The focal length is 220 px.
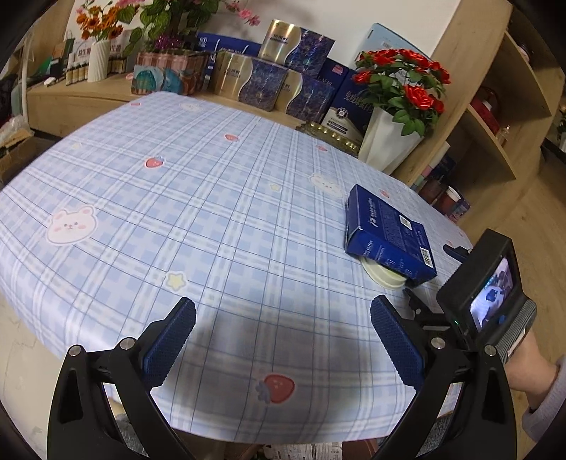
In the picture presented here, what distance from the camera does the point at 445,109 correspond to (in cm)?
42.7

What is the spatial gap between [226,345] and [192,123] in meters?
0.383

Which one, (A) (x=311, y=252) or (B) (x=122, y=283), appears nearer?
(B) (x=122, y=283)

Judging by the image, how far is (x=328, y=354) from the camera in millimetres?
169

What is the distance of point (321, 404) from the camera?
0.135 meters

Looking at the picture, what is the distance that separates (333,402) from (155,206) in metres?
0.253

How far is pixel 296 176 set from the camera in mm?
346

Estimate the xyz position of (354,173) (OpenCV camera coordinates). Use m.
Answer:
(0.167, -0.141, 0.464)

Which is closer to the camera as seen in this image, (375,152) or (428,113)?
(428,113)

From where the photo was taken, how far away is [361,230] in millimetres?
236

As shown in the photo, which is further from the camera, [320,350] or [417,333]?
[320,350]

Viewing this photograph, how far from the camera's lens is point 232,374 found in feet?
0.433

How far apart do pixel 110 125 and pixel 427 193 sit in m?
0.933

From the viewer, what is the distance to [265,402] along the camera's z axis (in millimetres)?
126

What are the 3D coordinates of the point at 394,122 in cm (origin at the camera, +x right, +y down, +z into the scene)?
(27.9, -27.8, 43.2)

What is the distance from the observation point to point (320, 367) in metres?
0.159

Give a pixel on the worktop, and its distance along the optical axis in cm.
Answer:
[212, 198], 24.2 cm

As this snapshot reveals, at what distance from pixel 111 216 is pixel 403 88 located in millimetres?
618
